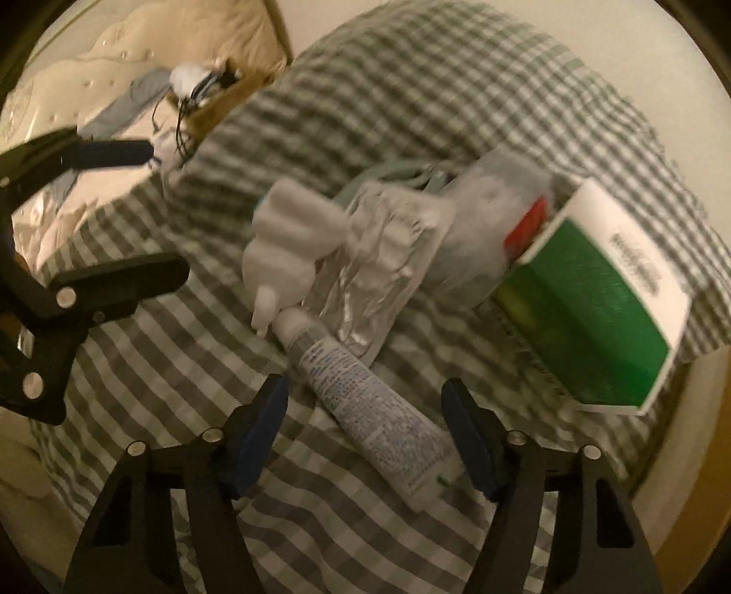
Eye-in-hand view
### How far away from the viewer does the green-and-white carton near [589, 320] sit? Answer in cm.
About 7.9 centimeters.

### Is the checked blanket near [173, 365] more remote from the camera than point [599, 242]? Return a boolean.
True

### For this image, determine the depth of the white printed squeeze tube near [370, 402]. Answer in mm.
About 106 millimeters.

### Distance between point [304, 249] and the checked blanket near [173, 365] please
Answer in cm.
About 8.5 centimeters.

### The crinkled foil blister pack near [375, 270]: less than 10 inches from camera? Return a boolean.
True

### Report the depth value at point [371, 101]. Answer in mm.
About 157 millimeters.

